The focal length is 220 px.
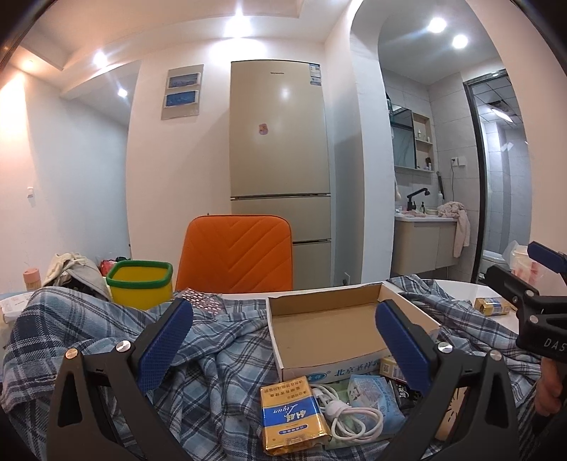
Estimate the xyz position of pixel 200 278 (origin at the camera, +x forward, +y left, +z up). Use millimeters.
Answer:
(607, 244, -124)

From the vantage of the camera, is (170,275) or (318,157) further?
(318,157)

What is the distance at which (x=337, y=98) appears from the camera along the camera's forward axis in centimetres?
141.1

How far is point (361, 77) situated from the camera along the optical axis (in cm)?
110.4

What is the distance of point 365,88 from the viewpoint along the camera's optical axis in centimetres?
112.2

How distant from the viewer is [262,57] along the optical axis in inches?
53.85

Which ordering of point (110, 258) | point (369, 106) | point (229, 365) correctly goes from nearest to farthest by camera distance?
1. point (229, 365)
2. point (369, 106)
3. point (110, 258)

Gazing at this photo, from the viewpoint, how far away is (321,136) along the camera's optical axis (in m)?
1.072

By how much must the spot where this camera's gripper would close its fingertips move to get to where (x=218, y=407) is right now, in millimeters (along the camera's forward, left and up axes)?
(33, 64, -138)

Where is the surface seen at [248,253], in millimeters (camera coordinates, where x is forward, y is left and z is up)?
(575, 90, -44)

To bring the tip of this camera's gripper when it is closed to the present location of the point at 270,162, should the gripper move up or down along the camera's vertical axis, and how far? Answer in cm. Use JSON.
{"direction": "up", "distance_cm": 40.5}

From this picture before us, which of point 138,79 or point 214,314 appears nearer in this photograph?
point 214,314

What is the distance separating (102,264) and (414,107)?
13.081 feet

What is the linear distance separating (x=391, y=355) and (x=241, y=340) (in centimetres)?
22.7

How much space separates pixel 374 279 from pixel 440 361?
1.429 m

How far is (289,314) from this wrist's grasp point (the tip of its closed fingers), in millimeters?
281

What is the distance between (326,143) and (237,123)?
0.483 meters

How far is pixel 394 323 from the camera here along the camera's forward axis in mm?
85

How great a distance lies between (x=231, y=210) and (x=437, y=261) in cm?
158.1

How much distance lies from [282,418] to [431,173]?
91.94 inches

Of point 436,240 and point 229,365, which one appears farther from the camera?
point 436,240

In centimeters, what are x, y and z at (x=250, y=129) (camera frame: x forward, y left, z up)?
(100.9, 16.4, 54.2)

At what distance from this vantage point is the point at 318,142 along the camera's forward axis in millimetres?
1074

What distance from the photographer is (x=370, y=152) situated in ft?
3.939

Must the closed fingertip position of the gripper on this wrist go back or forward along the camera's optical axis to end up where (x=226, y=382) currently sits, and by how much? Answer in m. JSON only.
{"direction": "forward", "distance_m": 0.078}

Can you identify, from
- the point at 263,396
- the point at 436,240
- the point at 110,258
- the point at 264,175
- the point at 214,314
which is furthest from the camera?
the point at 110,258

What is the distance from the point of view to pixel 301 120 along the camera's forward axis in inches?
40.91
